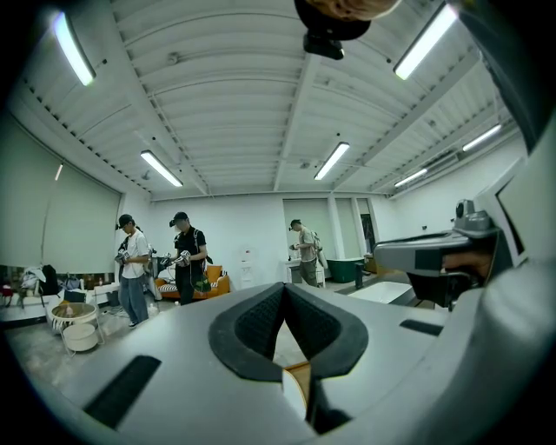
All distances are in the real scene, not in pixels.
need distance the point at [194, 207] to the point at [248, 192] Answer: around 1.60m
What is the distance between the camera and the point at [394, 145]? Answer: around 2.06m
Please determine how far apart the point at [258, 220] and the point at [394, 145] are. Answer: around 3.71m
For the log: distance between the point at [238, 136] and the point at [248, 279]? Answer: around 2.88m
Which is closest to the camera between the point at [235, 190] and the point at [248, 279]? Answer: the point at [248, 279]
